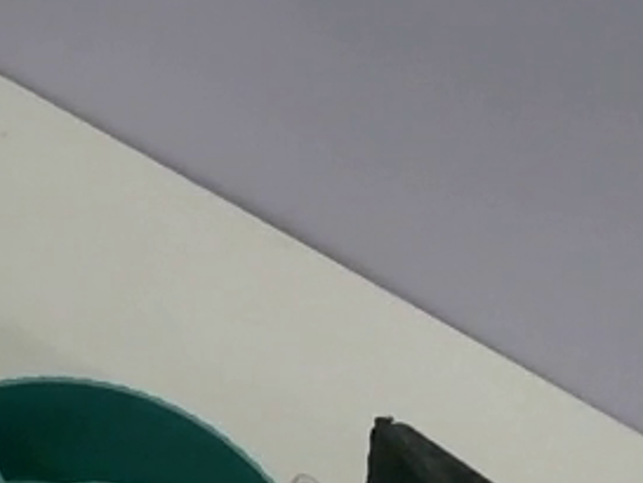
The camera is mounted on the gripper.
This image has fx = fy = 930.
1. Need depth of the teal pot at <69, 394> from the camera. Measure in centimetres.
26.2 centimeters
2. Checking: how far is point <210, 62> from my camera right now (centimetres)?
42.6 centimeters
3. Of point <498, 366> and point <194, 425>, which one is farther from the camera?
Point <498, 366>
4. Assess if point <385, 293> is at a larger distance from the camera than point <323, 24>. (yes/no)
Yes
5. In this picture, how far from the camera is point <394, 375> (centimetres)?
44.7 centimeters
